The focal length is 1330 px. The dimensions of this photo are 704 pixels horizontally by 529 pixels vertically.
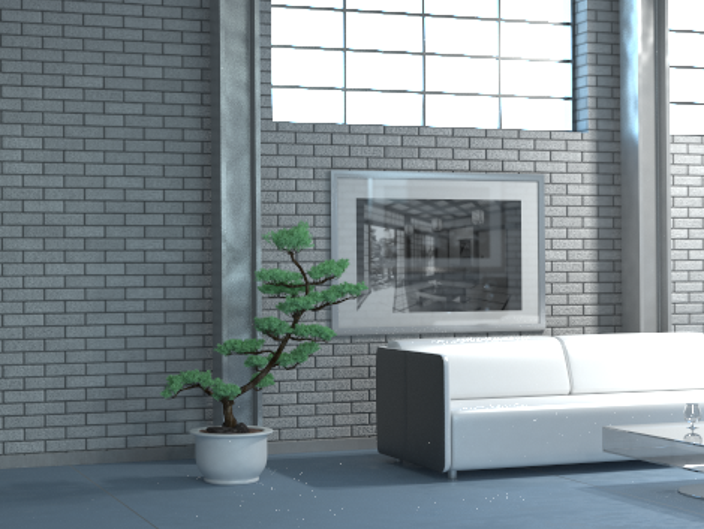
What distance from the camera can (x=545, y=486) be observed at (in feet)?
22.3

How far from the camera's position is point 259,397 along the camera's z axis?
7654 mm

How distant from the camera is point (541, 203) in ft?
28.6

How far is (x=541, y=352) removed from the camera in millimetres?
7840

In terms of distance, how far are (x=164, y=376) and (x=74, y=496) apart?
142 centimetres

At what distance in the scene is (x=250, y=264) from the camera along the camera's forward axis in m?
7.73

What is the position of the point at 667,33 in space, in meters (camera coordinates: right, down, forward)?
(2.03, -1.49, 8.75)

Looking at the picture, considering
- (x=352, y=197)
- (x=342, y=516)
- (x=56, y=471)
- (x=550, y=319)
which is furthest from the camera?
(x=550, y=319)

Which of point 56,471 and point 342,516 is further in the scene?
point 56,471

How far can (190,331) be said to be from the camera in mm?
7811

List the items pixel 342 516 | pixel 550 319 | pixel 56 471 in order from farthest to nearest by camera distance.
pixel 550 319 → pixel 56 471 → pixel 342 516

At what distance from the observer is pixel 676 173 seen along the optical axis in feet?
29.9

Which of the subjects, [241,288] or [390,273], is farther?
[390,273]

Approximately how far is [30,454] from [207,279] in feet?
4.73

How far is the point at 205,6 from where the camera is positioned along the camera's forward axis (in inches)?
310

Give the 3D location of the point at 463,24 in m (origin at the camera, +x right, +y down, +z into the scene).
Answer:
(0.72, -1.57, 8.75)

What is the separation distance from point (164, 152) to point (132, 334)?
1.09 meters

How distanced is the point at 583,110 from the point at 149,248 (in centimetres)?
311

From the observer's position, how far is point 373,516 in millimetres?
5941

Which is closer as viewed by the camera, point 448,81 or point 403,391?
point 403,391

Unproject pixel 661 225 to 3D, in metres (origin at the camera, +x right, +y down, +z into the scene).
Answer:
(2.01, -0.25, 8.79)

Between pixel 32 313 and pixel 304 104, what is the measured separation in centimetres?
217

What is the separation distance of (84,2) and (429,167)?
2.37 meters
